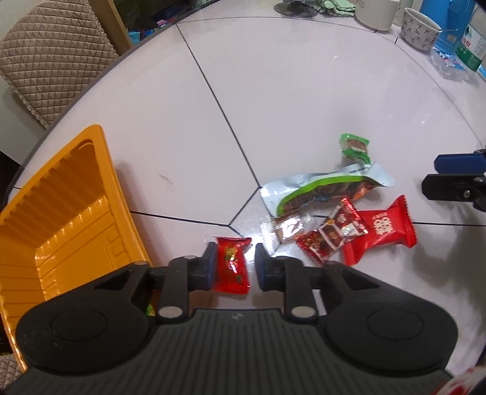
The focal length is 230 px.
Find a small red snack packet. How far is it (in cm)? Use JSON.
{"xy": [232, 264], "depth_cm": 16.1}
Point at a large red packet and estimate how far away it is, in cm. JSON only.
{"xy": [383, 234], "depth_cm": 14.6}
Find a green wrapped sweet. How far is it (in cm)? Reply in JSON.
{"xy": [355, 147], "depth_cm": 18.7}
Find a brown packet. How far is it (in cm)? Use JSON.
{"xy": [285, 227], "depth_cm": 18.1}
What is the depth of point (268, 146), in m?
0.218
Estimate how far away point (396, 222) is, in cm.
14.5
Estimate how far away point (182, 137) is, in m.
0.233
